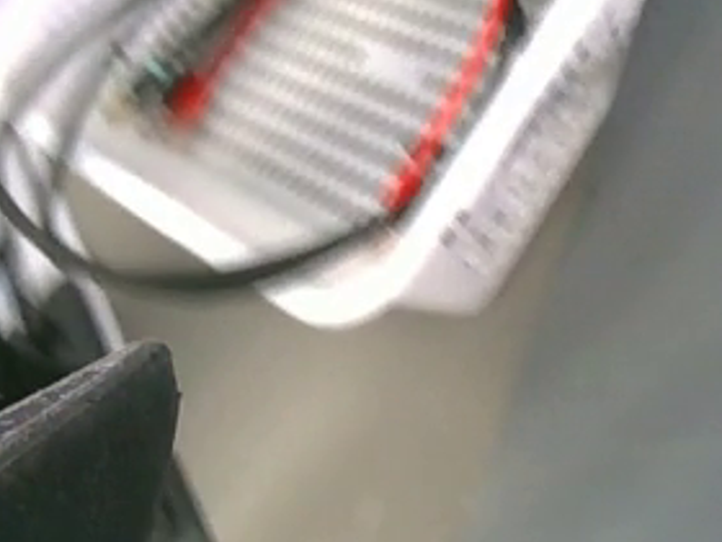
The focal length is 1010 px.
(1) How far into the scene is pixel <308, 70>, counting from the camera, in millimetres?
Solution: about 580 millimetres
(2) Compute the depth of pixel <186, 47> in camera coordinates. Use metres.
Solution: about 0.608 metres
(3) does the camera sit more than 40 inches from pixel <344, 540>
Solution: no
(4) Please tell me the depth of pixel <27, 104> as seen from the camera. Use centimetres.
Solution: about 55.1 centimetres
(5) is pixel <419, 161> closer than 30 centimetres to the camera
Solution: no
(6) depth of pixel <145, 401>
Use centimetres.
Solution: about 14.0 centimetres
